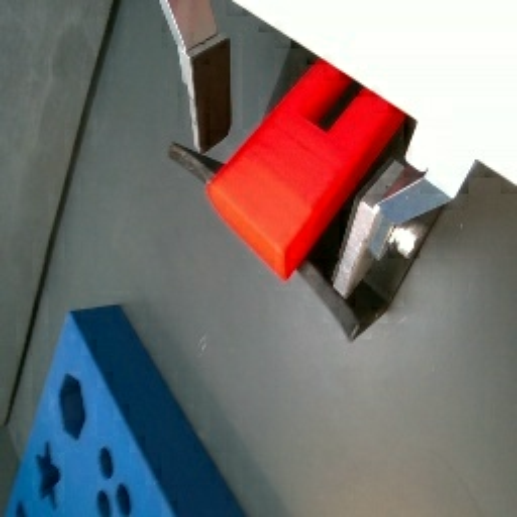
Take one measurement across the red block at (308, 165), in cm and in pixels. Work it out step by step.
Real size ≈ 5.0 cm
Edge pixels: (262, 125), (346, 198)
Size in pixels = √((346 − 262)² + (198 − 125)²) = 111 px
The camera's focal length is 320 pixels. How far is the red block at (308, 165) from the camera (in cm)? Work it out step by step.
Depth = focal length × real size ÷ size in pixels = 320 × 5.0 ÷ 111 = 14.4 cm
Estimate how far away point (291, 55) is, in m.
0.21
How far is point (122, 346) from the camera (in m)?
0.28
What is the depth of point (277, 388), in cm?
22.2
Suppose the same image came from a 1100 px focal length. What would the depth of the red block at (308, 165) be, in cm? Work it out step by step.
Depth = focal length × real size ÷ size in pixels = 1100 × 5.0 ÷ 111 = 49.5 cm
